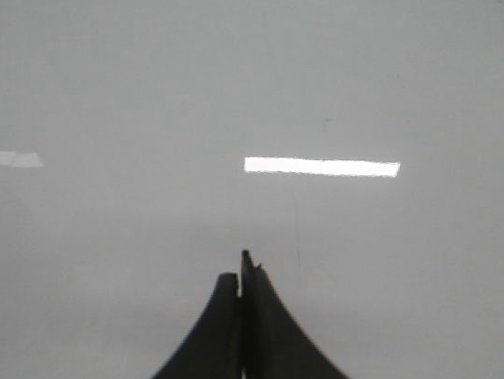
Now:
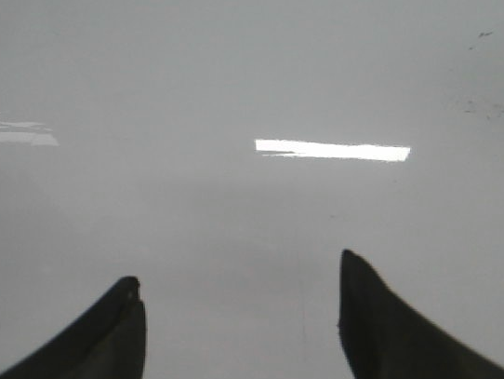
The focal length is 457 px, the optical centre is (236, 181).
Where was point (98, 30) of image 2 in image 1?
out of view
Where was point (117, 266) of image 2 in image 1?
[80, 186]
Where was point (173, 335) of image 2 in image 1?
[146, 264]
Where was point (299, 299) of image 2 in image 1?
[293, 214]
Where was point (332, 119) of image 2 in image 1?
[324, 7]
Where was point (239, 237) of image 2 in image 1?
[221, 146]
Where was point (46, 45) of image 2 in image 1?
out of view
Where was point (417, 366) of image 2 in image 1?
on the gripper
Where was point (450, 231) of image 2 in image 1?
[463, 128]
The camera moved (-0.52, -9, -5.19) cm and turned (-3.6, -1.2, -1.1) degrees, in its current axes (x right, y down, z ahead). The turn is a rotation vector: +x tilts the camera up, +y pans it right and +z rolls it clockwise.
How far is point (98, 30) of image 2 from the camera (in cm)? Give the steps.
Match in image 1: out of view, so can't triangulate
Depth: about 37.7 cm
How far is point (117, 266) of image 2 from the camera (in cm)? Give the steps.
Match in image 1: (80, 186)
Lens distortion: small
Without the rotation = (80, 186) rotated by (3.6, 1.2, 1.1) degrees = (91, 154)
Disparity in y = 154 - 266 = -112 px
Pixels from centre = 154 - 181 = -27 px
Depth = (focal length * move down - pixels from centre * move ahead) / disparity = (457 * (-9) - (-27) * (-5.19)) / (-112) = (-4113 - 140.13) / (-112) = -4253.13 / (-112) = 38.0 cm
